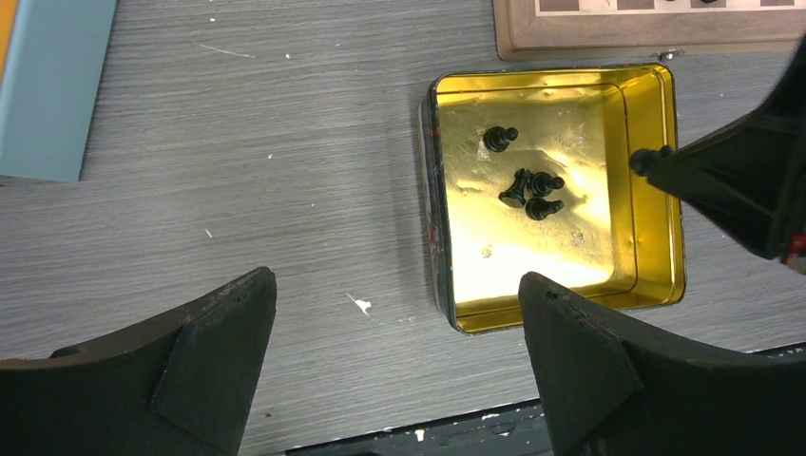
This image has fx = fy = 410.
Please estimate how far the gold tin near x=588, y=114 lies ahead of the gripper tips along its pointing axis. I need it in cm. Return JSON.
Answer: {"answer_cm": 19.6}
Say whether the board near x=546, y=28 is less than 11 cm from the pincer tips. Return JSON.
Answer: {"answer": false}
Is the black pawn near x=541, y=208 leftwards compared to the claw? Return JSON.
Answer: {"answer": false}
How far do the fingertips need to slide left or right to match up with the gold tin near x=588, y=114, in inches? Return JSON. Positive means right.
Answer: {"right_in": 5.9}
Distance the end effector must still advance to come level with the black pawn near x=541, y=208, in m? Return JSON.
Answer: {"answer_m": 0.128}
